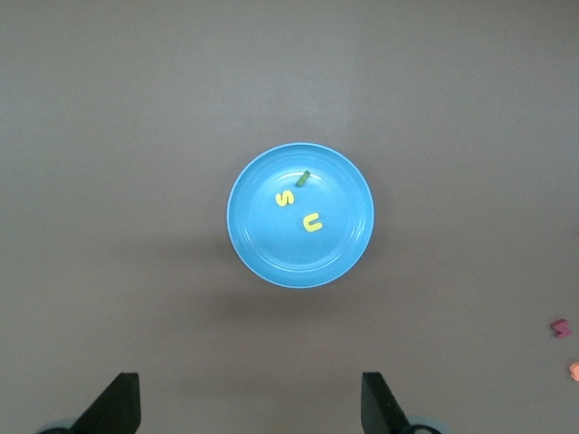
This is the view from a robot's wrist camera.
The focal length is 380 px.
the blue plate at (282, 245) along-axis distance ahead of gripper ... 37.0 centimetres
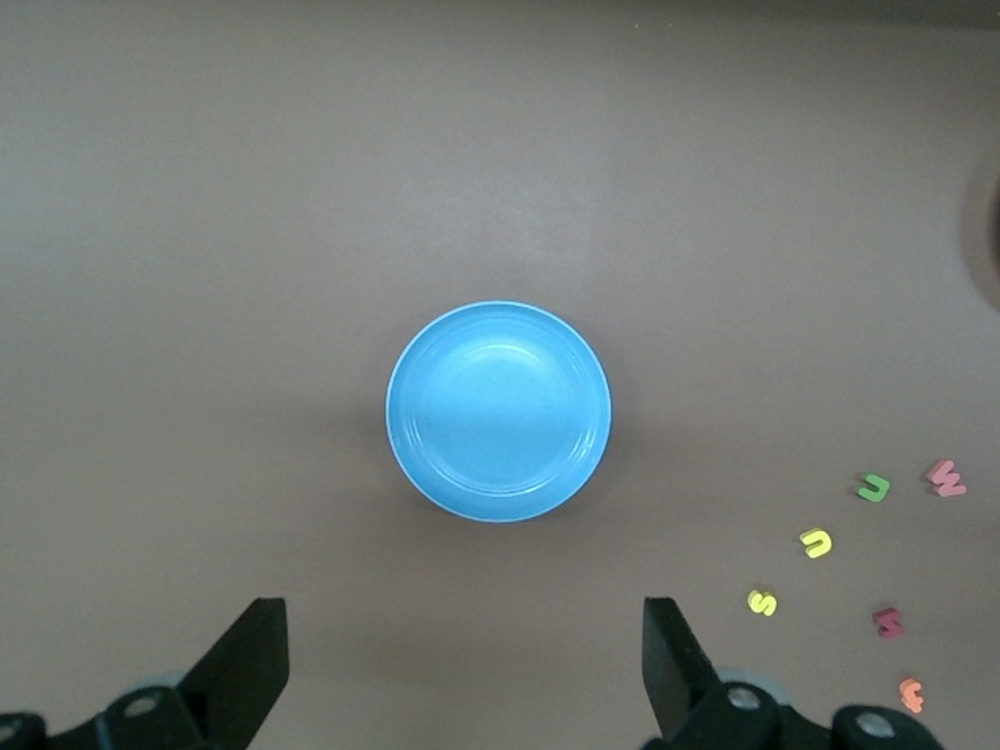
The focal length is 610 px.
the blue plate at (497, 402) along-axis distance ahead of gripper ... 38.7 centimetres
